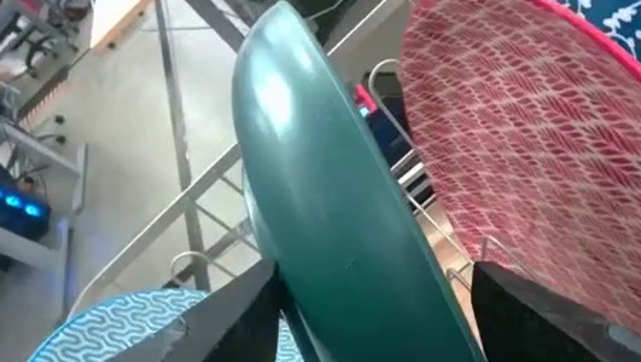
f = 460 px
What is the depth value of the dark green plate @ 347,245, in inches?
Its depth is about 3 in.

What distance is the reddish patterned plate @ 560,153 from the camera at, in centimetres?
I'd estimate 17 cm.

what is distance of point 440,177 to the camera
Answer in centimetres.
28 cm.

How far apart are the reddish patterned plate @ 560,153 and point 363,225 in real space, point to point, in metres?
approx 0.12 m

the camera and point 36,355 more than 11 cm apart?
yes

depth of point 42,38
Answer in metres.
4.31 m or so.

